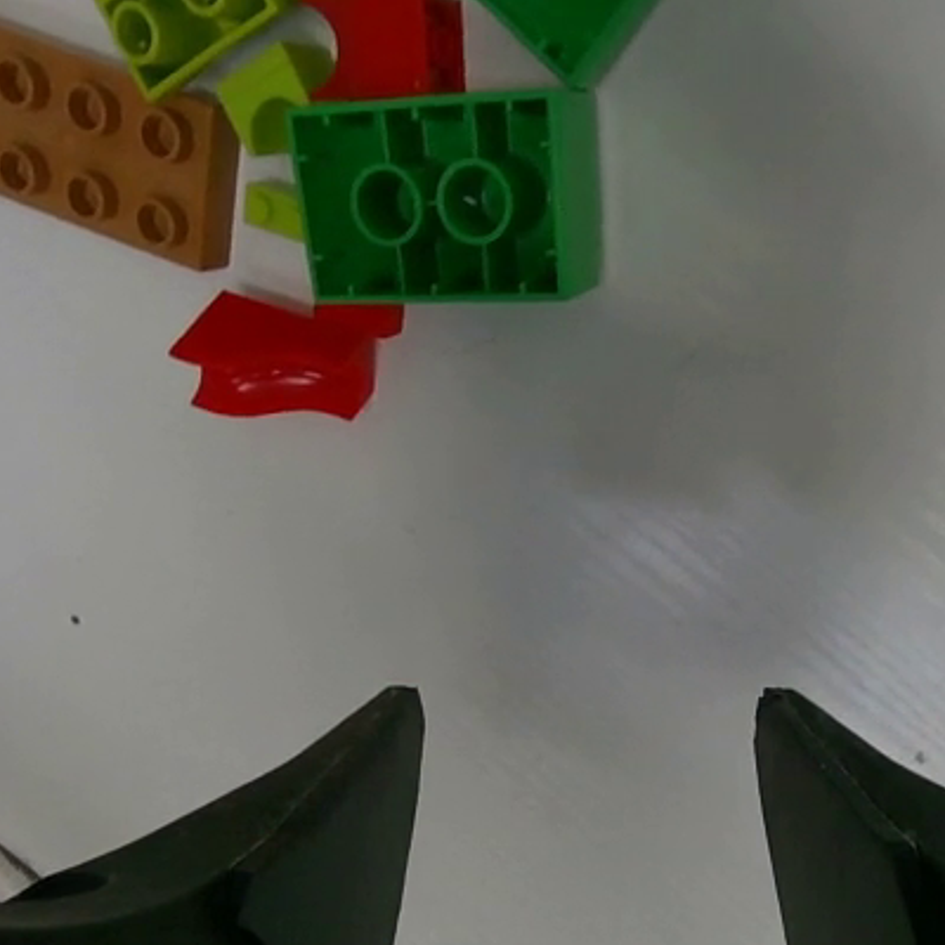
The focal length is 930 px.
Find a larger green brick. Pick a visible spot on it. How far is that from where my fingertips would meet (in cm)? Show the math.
Where the fingertips would meet: at (585, 711), depth ≈ 14.9 cm
Larger green brick: at (435, 197), depth ≈ 15.4 cm
Forward = object depth − fingertip depth = 15.4 − 14.9 = 0.5 cm
Right of the fingertips ≈ -2.5 cm
Down from the fingertips ≈ -8.5 cm
Total distance = √(forward² + right² + down²) = √(0.5² + (-2.5)² + (-8.5)²) = 8.9 cm
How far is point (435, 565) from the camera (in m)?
0.206
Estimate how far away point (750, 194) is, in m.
0.157
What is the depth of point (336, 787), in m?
0.102
